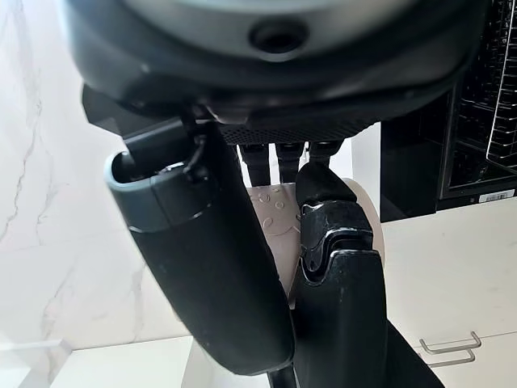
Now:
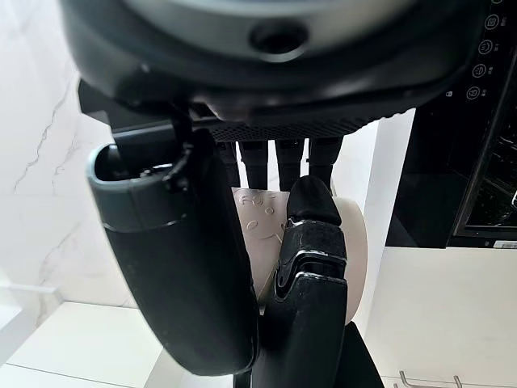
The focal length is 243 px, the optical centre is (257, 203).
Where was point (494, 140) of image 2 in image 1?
[458, 103]
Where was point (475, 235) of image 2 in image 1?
[460, 195]
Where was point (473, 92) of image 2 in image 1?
hidden
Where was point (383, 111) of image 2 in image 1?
on the gripper
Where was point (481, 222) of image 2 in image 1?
[463, 181]
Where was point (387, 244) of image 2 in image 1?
[381, 221]
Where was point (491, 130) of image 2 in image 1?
[453, 94]
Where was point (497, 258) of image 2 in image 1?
[484, 212]
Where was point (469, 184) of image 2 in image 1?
[444, 149]
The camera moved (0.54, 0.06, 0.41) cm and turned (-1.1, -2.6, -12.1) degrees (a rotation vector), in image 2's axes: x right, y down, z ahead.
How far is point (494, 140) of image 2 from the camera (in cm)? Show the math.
In image 1: (458, 103)
Lens distortion: small
With the camera's turn undone = (458, 103) rotated by (1.1, 2.6, 12.1) degrees = (497, 141)
Parallax in x = 497 - 494 = 3 px, too small to triangulate
Depth by eye ~ 31.5 cm
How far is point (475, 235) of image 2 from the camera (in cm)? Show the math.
In image 1: (460, 195)
Lens distortion: small
With the camera's turn undone = (460, 195) rotated by (1.1, 2.6, 12.1) degrees = (477, 236)
Parallax in x = 477 - 475 = 2 px, too small to triangulate
Depth by eye ~ 38.3 cm
